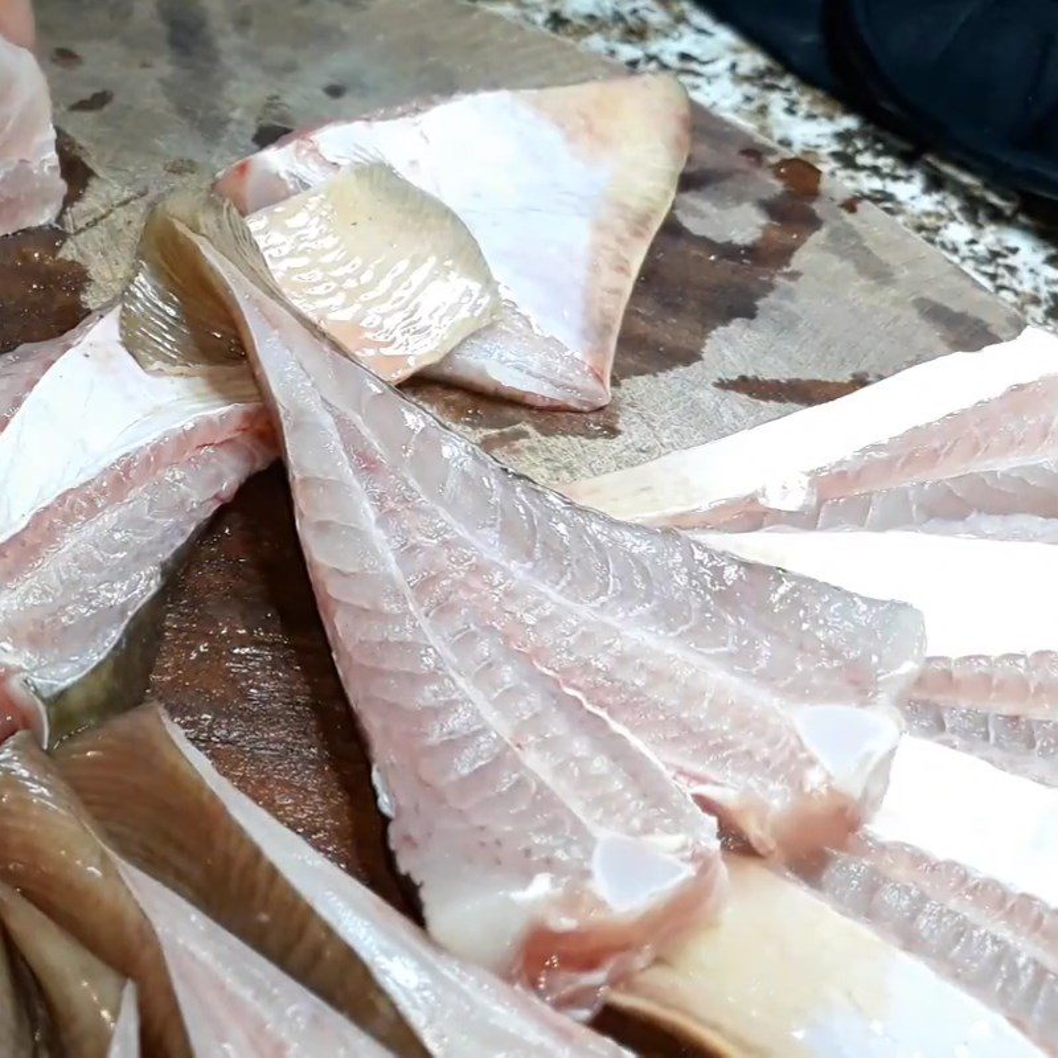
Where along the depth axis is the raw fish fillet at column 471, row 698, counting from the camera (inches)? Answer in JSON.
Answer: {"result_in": 16.7}
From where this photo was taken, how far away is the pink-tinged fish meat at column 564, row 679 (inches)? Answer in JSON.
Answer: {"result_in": 16.9}
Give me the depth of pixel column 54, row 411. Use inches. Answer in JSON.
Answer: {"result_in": 18.3}
